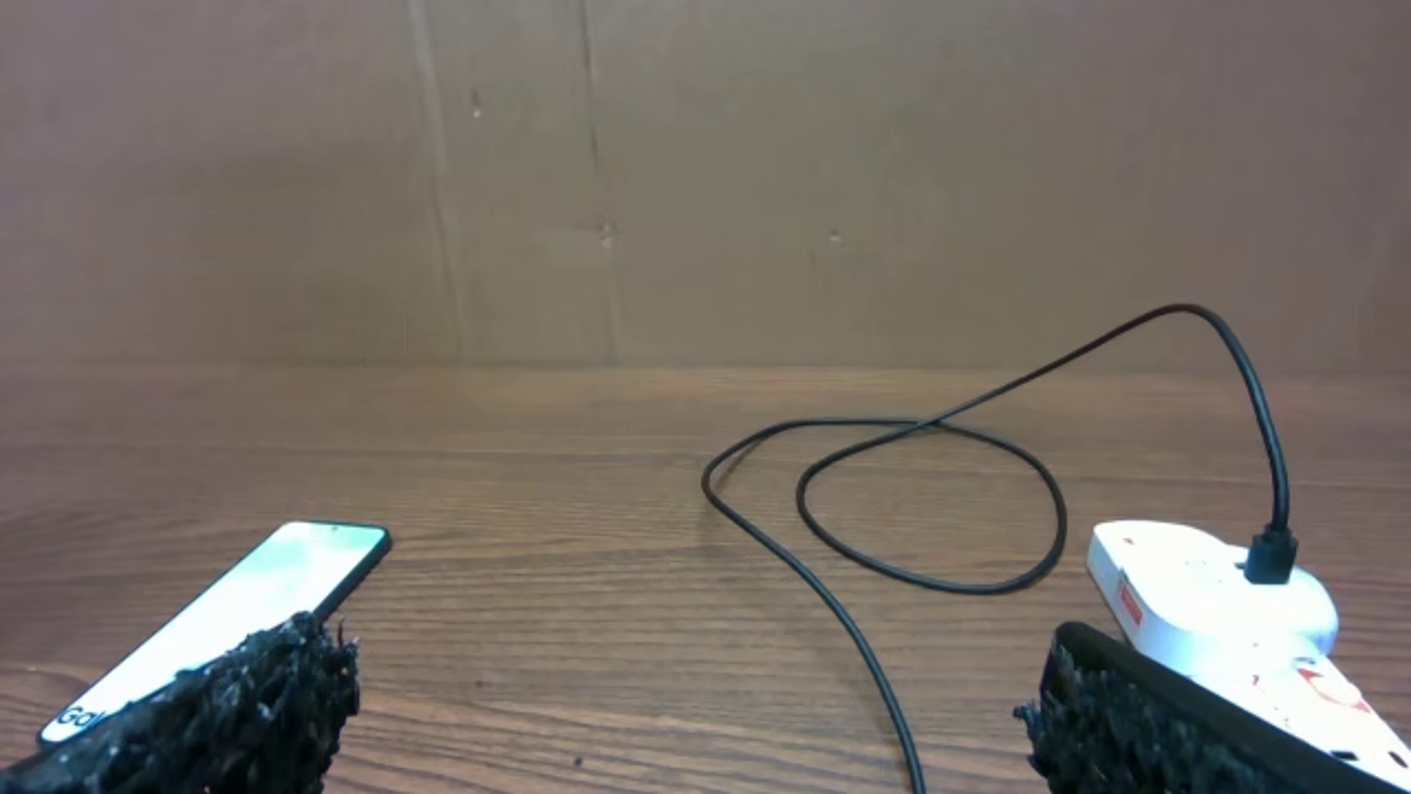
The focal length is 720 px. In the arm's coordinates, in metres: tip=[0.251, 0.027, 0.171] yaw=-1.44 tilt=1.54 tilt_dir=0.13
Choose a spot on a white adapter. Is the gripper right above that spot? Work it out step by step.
White adapter: at (1242, 636)
Spot straight below the gripper: below the image
Gap right in the image ≈ 0.199 m
Gap up in the image ≈ 0.130 m
Image right, in the arm's axes = (cos(yaw), sin(yaw)) = (cos(-1.44), sin(-1.44)) = (0.130, -0.991)
Image up, in the arm's axes = (-sin(yaw), cos(yaw)) = (0.991, 0.130)
Move = gap right × image right + gap up × image up = 0.199 × (0.130, -0.991) + 0.130 × (0.991, 0.130) = (0.155, -0.180) m
Target = tip + move = (0.251, 0.027) + (0.155, -0.180) = (0.406, -0.153) m
Length of the move = √(0.155² + (-0.180)²) = 0.238 m
Lined up (within 0.02 m)? 0.238 ≥ 0.02, so no
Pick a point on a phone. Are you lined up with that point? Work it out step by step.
Phone: at (300, 572)
Spot straight below the gripper: below the image
Gap right in the image ≈ -0.230 m
Gap up in the image ≈ 0.239 m
Image right, in the arm's axes = (cos(yaw), sin(yaw)) = (cos(-1.44), sin(-1.44)) = (0.130, -0.991)
Image up, in the arm's axes = (-sin(yaw), cos(yaw)) = (0.991, 0.130)
Move = gap right × image right + gap up × image up = -0.230 × (0.130, -0.991) + 0.239 × (0.991, 0.130) = (0.207, 0.259) m
Target = tip + move = (0.251, 0.027) + (0.207, 0.259) = (0.458, 0.286) m
Length of the move = √(0.207² + 0.259²) = 0.332 m
Lined up (within 0.02 m)? 0.332 ≥ 0.02, so no
